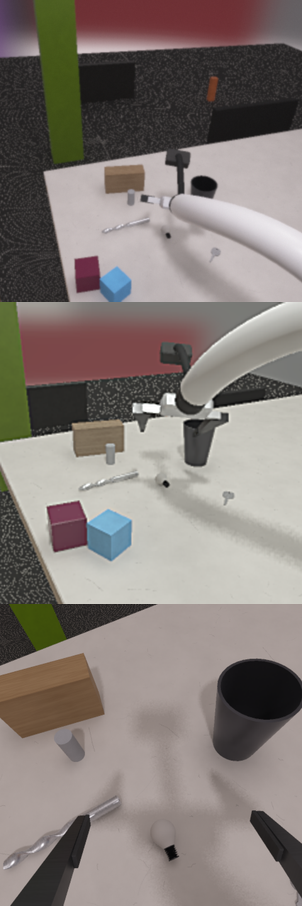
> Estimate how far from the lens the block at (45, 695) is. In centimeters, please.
27.4 cm
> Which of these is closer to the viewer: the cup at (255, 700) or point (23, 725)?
The cup at (255, 700)
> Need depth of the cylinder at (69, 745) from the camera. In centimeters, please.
26.6 cm
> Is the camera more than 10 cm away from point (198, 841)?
Yes
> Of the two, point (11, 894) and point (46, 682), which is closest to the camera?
Point (11, 894)
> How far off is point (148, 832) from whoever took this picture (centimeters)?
25.3 cm
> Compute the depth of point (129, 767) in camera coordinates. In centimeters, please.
29.1 cm
